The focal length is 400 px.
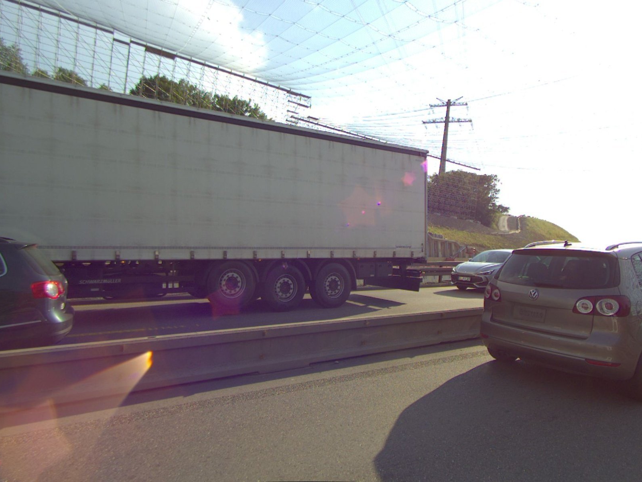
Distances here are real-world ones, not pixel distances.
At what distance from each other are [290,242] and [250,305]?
5.27ft

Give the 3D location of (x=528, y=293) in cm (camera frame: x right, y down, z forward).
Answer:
(193, 47, 372)

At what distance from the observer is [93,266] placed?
4.55m

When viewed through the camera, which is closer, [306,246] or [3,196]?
[3,196]

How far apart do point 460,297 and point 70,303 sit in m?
4.28

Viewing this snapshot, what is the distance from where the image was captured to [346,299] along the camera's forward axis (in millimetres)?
10146

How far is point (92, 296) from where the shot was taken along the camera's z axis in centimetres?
452

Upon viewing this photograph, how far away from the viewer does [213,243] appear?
26.0 ft

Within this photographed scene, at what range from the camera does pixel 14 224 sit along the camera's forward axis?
617cm

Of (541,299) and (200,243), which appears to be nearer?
(541,299)

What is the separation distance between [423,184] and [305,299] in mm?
4536

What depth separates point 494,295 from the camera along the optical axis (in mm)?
3953

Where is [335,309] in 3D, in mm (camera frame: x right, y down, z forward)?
(318, 1481, 8874)

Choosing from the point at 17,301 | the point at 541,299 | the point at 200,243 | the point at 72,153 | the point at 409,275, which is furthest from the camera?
the point at 409,275

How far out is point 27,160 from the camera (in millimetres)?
6277

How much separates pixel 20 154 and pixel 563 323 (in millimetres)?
7716

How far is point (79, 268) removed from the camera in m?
4.48

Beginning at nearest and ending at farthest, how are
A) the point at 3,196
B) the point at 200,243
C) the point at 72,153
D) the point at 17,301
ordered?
the point at 17,301
the point at 3,196
the point at 72,153
the point at 200,243

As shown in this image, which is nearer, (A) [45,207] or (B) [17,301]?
(B) [17,301]

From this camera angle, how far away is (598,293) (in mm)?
3698

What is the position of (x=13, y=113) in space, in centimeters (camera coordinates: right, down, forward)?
(-488, -194, 619)

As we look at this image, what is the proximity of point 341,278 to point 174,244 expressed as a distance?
4087 mm

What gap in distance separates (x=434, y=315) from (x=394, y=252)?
14.9 feet
